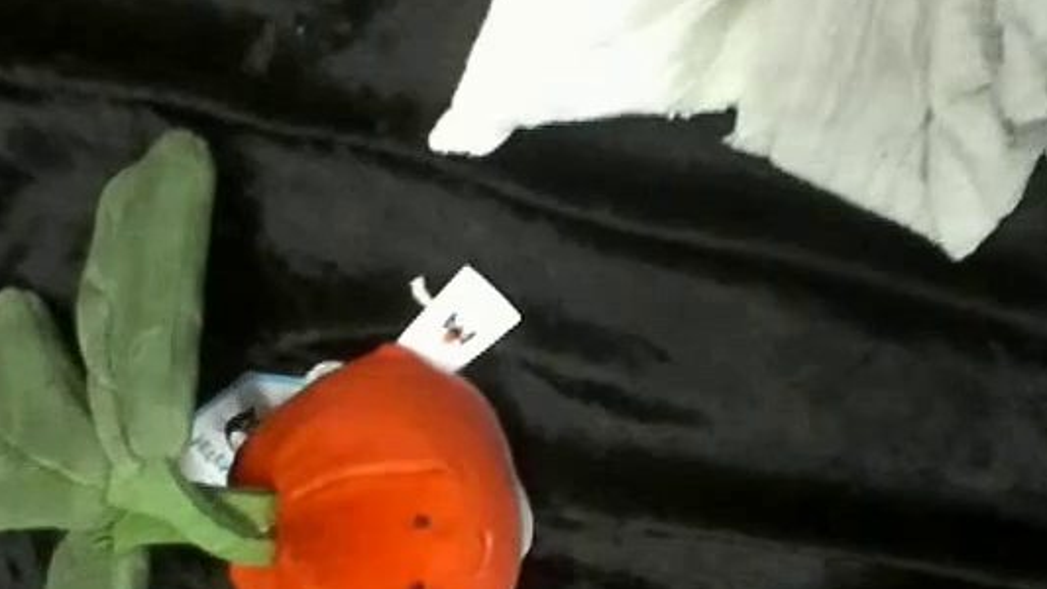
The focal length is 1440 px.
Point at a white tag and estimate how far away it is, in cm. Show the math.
Pixel: (464, 321)
Endpoints: (426, 357), (494, 289)
Span in the image = sqrt((494 - 426)^2 + (357 - 289)^2) = 96 px
Physical span ≈ 2.5 cm
Depth = focal length * physical span / span in the image = 1440 * 2.5 / 96 = 37.5 cm
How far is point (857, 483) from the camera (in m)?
0.39
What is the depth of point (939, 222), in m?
0.35
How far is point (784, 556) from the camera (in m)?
0.40
